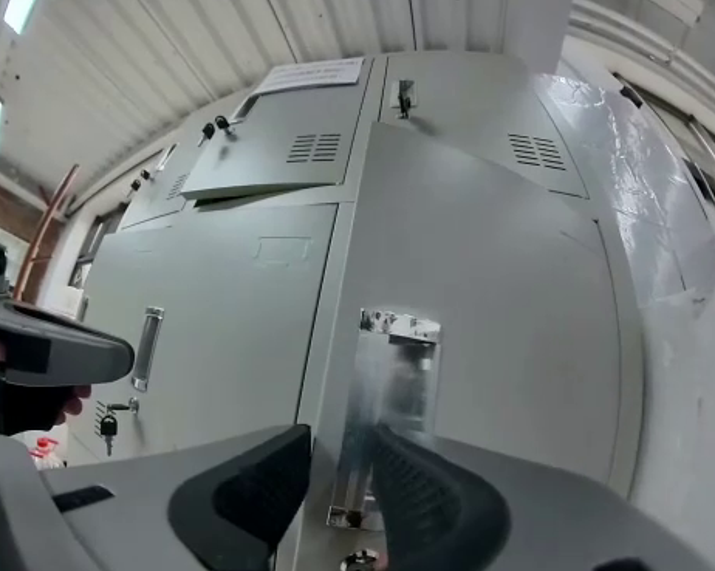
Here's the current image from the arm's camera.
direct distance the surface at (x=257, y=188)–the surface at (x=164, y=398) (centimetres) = 29.2
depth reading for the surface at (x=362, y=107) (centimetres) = 32.3
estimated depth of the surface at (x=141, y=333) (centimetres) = 23.5
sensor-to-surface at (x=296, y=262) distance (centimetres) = 24.1
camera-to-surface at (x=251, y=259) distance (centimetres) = 24.9
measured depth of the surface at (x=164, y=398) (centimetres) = 20.8
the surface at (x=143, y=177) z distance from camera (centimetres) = 43.2
